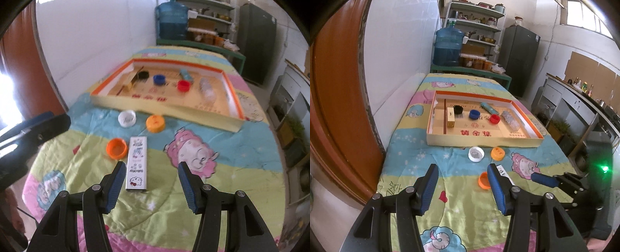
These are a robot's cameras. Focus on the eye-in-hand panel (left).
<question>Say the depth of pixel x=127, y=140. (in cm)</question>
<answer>18.1 centimetres or so.</answer>
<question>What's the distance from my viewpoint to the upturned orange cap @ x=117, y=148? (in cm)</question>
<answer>It's about 16.9 centimetres away.</answer>
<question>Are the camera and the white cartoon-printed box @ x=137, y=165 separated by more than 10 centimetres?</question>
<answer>Yes.</answer>
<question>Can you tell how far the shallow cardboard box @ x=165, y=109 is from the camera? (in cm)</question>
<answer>Depth: 19.2 centimetres.</answer>
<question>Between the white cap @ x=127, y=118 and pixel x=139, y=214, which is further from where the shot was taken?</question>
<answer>the white cap @ x=127, y=118</answer>
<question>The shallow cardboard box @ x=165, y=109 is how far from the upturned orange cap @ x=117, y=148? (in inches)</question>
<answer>Around 3.8 inches, point to point.</answer>
